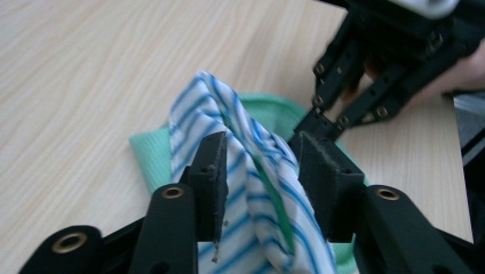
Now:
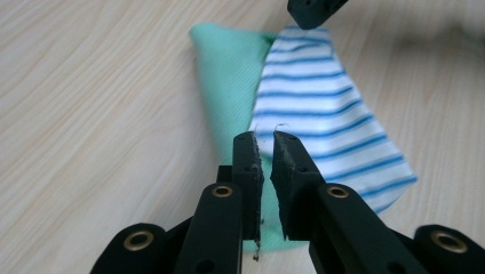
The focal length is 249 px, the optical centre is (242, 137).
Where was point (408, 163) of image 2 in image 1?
hidden
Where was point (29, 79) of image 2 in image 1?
out of view
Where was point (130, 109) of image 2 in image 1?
[104, 188]
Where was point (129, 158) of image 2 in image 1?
hidden
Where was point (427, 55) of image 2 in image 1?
hidden
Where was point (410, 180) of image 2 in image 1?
hidden
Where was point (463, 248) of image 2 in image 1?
on the gripper
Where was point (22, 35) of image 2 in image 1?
out of view
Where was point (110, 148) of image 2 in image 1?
hidden
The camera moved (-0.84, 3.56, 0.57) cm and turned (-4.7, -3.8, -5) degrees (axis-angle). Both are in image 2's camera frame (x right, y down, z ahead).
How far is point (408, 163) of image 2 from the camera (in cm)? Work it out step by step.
Match in image 1: hidden, so can't triangulate
Estimated depth ≈ 18.7 cm
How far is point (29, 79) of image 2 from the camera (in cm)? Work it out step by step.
Match in image 1: out of view, so can't triangulate
Estimated depth ≈ 19.2 cm
